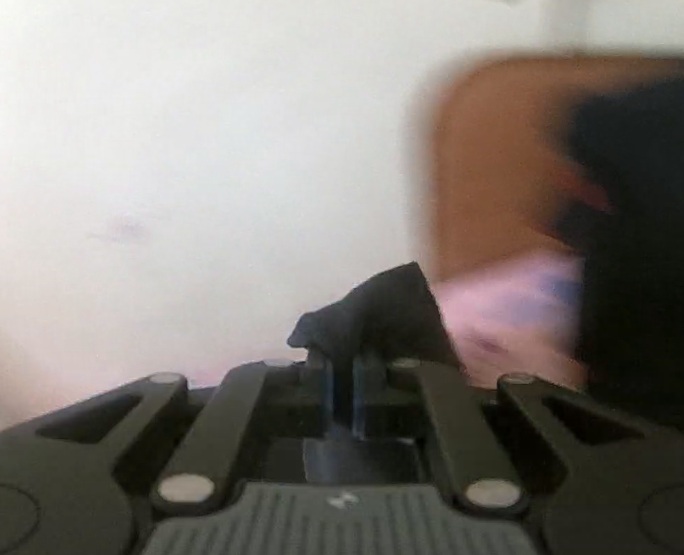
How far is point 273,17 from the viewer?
308 mm

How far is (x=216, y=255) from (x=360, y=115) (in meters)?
0.17

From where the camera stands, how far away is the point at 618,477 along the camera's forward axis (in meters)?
0.06

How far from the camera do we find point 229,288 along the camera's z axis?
1.441ft

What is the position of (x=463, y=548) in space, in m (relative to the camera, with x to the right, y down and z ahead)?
(0.013, 0.030, 0.050)

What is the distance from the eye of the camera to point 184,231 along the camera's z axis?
0.41 m

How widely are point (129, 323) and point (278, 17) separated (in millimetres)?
335

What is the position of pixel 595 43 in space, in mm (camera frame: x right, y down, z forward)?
(169, -151, 280)

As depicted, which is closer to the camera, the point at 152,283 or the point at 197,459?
the point at 197,459

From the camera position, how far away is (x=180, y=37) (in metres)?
0.33

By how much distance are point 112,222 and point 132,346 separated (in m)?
0.15

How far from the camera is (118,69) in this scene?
1.128ft

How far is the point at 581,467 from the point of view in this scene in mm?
61

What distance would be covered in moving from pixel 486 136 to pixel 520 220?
0.209 feet

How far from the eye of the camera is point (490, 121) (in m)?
0.32

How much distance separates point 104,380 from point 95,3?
1.367ft

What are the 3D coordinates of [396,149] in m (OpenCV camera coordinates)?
(0.039, -0.089, 0.347)

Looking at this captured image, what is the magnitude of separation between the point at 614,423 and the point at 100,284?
1.593 feet

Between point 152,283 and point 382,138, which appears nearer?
point 382,138

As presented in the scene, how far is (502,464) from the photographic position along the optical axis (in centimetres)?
6.4

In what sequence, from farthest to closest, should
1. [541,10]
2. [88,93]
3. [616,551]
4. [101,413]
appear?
[88,93]
[541,10]
[101,413]
[616,551]

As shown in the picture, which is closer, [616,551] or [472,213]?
[616,551]

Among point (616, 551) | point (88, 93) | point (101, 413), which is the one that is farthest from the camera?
point (88, 93)
